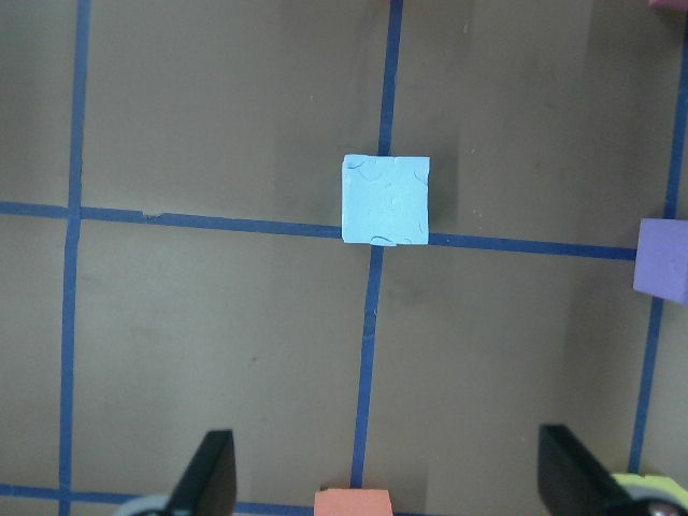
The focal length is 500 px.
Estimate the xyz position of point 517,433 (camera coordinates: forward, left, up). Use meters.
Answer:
(0.421, -0.144, -0.148)

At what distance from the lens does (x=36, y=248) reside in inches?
15.76

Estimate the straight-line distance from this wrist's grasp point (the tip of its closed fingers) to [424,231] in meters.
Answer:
0.204

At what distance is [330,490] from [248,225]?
0.757 feet

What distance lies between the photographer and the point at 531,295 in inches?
16.16

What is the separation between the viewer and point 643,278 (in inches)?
15.72

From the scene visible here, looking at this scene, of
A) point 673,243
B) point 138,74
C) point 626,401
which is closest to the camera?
point 673,243

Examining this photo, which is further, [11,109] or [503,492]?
[503,492]

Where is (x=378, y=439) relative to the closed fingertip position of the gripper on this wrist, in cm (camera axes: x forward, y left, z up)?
(25.9, -1.6, -9.4)

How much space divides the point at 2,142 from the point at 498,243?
0.403 metres

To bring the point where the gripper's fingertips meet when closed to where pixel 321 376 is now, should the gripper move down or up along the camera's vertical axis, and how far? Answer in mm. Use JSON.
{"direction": "down", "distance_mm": 41}

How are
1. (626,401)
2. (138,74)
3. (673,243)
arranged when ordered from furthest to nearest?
(626,401)
(138,74)
(673,243)

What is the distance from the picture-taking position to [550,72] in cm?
39.4

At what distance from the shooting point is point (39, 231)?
15.72 inches

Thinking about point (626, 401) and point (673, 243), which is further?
point (626, 401)

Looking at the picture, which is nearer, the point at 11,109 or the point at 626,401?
the point at 11,109

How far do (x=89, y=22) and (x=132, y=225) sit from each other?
16.0cm

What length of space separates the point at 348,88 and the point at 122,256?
225 mm

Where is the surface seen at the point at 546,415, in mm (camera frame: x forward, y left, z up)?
(420, -168, -132)

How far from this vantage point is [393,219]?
0.344 meters

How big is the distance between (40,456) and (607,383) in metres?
0.479

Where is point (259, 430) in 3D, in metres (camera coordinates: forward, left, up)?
(0.417, 0.072, -0.144)

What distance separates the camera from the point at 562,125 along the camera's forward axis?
1.307 feet

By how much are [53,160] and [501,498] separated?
1.515 feet

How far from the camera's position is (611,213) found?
405 mm

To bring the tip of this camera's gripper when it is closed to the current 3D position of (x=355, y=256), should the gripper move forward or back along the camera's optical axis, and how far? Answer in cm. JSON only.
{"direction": "forward", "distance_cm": 24.5}

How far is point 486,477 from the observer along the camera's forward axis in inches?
16.70
